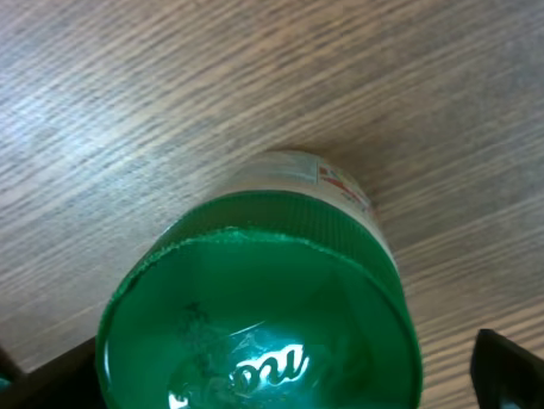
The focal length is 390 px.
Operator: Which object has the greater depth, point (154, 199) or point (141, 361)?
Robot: point (154, 199)
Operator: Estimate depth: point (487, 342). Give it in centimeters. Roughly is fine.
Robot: 8 centimetres
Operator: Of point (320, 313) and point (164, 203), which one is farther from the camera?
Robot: point (164, 203)
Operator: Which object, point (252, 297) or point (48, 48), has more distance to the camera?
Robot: point (48, 48)
